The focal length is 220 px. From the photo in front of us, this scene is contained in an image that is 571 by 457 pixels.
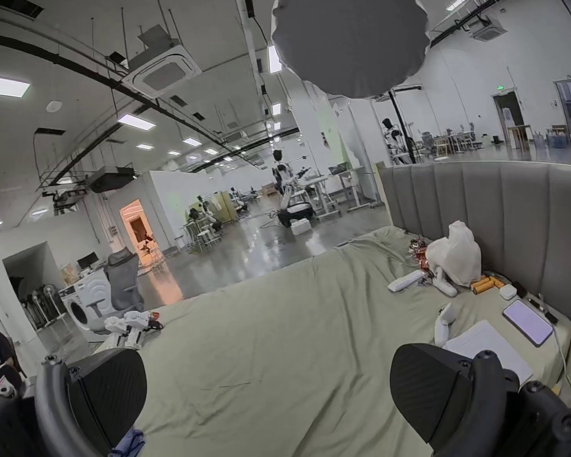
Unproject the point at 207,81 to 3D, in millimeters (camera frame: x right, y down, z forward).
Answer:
(-2425, -4784, 5812)

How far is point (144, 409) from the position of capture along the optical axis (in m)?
0.447

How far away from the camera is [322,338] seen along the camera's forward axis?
2.007ft

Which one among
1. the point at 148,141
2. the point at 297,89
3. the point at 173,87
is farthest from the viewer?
the point at 148,141

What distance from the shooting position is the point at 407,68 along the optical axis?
87.8 centimetres

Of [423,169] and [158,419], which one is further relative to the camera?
[423,169]

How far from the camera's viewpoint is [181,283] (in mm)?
3519

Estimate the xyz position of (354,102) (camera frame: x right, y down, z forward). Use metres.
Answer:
(1.039, -1.874, 2.855)

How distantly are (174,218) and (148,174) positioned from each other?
1.758 metres

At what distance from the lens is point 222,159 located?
705.7 centimetres

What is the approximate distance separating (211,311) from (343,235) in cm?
219.8

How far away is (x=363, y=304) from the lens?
69.5 centimetres

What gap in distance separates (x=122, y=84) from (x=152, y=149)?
4.379 m

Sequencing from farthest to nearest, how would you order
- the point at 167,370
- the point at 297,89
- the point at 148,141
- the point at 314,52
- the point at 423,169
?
the point at 148,141 > the point at 297,89 > the point at 314,52 > the point at 423,169 > the point at 167,370

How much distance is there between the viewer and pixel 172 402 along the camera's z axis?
1.560 feet

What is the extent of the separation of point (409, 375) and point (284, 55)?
135.3cm

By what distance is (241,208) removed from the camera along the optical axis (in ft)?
23.407

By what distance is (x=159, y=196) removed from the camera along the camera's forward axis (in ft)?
20.486

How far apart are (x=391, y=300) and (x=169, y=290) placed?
3.650 meters

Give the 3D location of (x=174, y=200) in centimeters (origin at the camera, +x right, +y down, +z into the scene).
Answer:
(-361.9, -95.7, 661.5)

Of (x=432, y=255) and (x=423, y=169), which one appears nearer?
(x=432, y=255)

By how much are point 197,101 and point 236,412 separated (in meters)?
8.360
